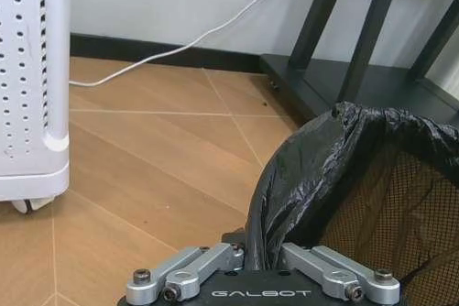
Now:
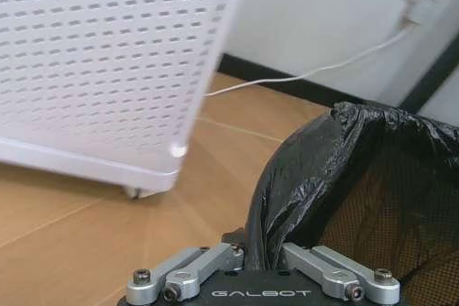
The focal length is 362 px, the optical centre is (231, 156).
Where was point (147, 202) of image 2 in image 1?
[45, 212]
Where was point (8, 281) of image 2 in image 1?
out of view
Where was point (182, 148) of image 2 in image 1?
[65, 140]
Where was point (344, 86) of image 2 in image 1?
[238, 45]
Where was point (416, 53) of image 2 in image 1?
out of view
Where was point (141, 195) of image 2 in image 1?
[34, 206]
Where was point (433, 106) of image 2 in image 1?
[325, 47]
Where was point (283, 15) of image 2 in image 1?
out of view
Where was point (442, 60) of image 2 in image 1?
out of view
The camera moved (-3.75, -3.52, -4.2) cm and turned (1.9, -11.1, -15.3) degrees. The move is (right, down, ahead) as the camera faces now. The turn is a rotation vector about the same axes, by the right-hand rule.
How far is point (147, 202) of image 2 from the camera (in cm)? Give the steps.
Match in image 1: (45, 212)
Lens distortion: small
With the camera's turn undone = (45, 212) rotated by (-1.9, 11.1, 15.3) degrees = (117, 181)
Shift in x = 117 − 147 = -30 px
Pixels from centre = 117 − 231 = -114 px
Depth = (focal length × move right − pixels from centre × move ahead) / shift = (362 × (-3.75) − (-114) × (-4.2)) / (-30) = (-1357.5 − 478.8) / (-30) = -1836.3 / (-30) = 61.2 cm
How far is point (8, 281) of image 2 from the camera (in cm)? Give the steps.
Match in image 1: out of view, so can't triangulate
Depth ≈ 44.2 cm
